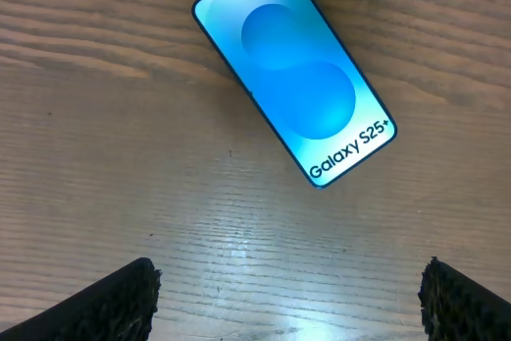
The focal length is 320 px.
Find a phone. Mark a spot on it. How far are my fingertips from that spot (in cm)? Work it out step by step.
Where the fingertips would meet: at (289, 277), depth ≈ 9.5 cm
Phone: at (263, 23), depth ≈ 21.8 cm
Ahead = object depth − fingertip depth = 21.8 − 9.5 = 12.3 cm
Right of the fingertips ≈ -1.9 cm
Down from the fingertips ≈ -13.0 cm
Distance = √(ahead² + right² + down²) = √(12.3² + (-1.9)² + (-13.0)²) = 18.0 cm
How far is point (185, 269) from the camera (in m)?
0.237
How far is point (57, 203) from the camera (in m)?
0.228
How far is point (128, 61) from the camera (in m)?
0.223
